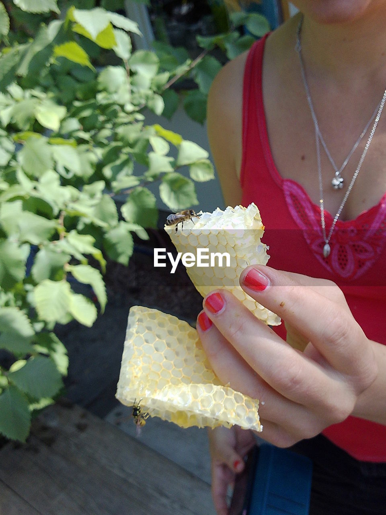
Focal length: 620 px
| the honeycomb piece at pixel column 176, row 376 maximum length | 0.10 m |
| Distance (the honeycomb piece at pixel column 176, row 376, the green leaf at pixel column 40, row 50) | 0.33 m |
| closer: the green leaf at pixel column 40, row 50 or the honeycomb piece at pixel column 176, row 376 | the honeycomb piece |
